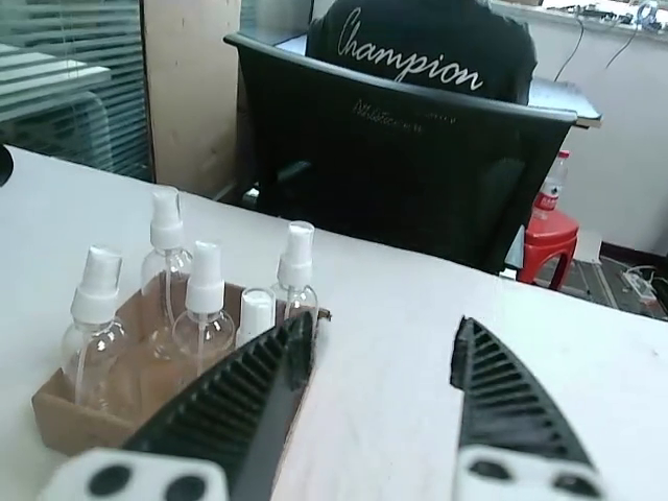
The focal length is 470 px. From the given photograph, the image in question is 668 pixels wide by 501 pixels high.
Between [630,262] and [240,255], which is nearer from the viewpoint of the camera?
[240,255]

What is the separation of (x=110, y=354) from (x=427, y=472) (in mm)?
229

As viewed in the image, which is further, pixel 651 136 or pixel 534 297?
pixel 651 136

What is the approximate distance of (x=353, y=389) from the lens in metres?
0.385

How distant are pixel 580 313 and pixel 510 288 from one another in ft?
0.254

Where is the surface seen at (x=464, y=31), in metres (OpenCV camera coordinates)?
(0.169, -0.301, 0.649)

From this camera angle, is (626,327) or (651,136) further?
(651,136)

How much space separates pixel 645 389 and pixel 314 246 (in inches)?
14.04

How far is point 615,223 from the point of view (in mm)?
2246

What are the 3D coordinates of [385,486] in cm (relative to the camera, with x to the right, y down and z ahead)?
(3.0, 16.2, 32.4)

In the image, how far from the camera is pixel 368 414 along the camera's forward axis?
0.369 m

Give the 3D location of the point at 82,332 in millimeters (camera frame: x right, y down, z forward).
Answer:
(-149, 47, 272)

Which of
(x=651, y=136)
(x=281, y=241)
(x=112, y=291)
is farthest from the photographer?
(x=651, y=136)

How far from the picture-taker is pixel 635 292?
2.029 meters

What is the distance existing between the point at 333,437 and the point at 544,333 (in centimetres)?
25.9

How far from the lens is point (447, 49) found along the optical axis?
2.138ft

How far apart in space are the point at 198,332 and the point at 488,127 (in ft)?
1.543

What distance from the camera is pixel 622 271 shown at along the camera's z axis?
7.081 ft

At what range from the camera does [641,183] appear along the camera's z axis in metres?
2.127

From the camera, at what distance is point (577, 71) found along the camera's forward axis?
1992 mm

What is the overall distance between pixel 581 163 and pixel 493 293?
1938 mm

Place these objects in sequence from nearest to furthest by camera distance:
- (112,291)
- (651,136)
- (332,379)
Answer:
(112,291), (332,379), (651,136)

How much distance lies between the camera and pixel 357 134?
26.30 inches
